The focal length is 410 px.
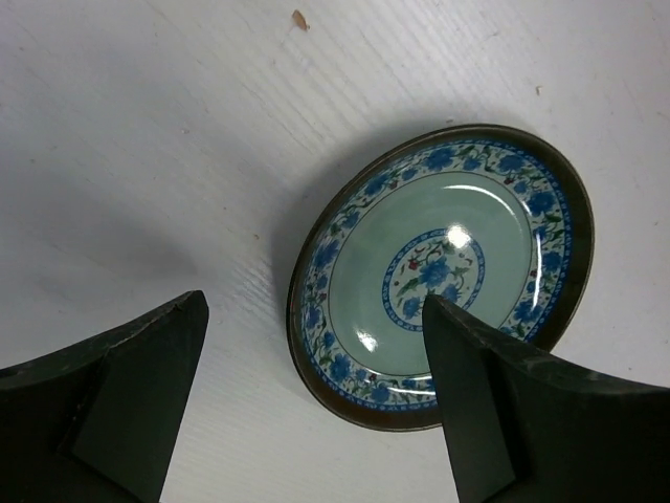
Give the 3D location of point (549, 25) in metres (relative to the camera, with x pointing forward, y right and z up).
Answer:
(0.164, 0.090, 0.093)

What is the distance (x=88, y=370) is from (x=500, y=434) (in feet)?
0.267

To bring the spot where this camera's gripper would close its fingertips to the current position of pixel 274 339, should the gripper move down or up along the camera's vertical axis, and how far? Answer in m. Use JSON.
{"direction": "down", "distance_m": 0.021}

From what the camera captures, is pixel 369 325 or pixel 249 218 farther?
pixel 369 325

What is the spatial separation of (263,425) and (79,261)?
115mm

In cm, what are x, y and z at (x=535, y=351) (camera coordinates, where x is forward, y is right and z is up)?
(9.0, 4.6, -2.1)

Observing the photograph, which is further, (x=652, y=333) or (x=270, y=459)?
(x=652, y=333)

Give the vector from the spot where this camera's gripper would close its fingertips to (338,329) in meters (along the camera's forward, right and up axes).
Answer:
(0.038, 0.011, -0.017)

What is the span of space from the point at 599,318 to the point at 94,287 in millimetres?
266

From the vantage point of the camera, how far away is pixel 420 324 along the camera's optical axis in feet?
0.657

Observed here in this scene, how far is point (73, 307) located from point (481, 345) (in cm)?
14.6

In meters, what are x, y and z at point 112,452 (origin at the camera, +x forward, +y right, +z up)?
(0.087, -0.046, -0.042)

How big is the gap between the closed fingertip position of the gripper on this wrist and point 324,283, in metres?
0.026

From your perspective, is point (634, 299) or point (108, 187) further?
point (634, 299)

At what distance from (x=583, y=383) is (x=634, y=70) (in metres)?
0.183

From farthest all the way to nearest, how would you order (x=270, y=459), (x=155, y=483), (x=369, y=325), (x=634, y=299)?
1. (x=634, y=299)
2. (x=270, y=459)
3. (x=369, y=325)
4. (x=155, y=483)

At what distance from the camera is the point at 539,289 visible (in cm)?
20.7

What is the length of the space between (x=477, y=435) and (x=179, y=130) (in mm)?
130

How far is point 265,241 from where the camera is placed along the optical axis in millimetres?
166

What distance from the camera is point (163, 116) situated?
0.456ft

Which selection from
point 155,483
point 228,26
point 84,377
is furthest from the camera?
point 228,26

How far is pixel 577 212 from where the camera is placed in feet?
0.605

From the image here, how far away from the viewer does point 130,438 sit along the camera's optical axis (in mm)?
94

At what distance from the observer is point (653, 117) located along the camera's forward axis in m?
0.196

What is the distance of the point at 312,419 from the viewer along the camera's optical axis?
0.211 metres

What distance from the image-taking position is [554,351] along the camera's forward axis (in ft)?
0.795

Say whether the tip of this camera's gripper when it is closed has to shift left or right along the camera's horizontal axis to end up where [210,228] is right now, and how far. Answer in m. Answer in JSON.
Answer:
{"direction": "left", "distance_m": 0.039}
